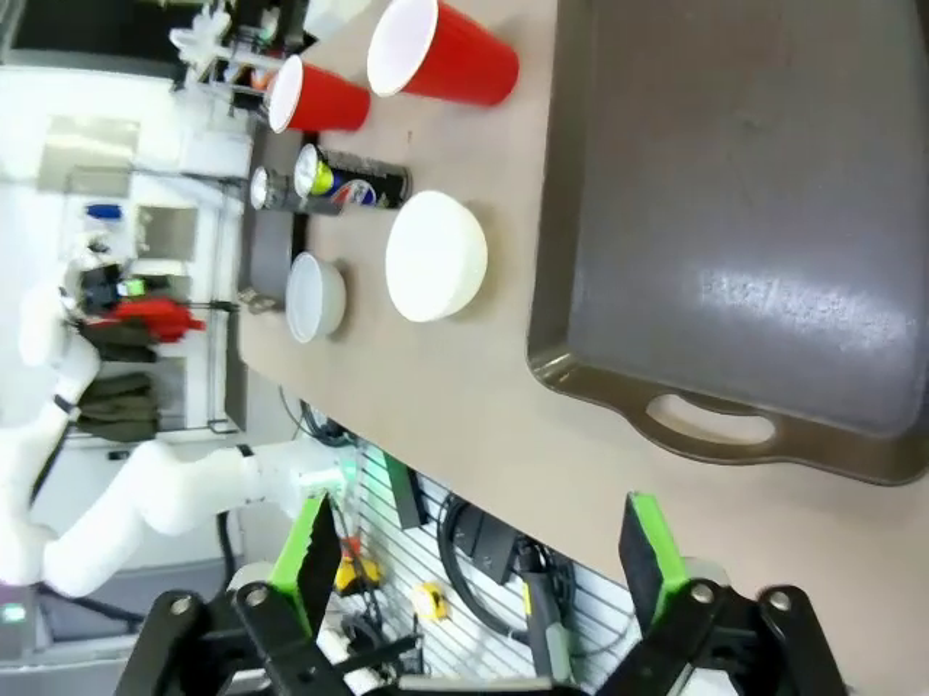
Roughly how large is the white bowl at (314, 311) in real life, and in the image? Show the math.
Actual span ≈ 9.5 cm
Opposite edges: (315, 258), (315, 337)
Span in the image = 337 − 258 = 79 px
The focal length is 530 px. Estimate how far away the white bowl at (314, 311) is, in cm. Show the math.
Depth = focal length × actual span ÷ span in the image = 530 × 9.5 ÷ 79 = 63.7 cm
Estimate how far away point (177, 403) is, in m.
3.743
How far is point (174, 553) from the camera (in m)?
3.537
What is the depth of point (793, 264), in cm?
25.5
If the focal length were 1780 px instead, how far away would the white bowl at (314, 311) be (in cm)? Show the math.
Depth = focal length × actual span ÷ span in the image = 1780 × 9.5 ÷ 79 = 214.1 cm
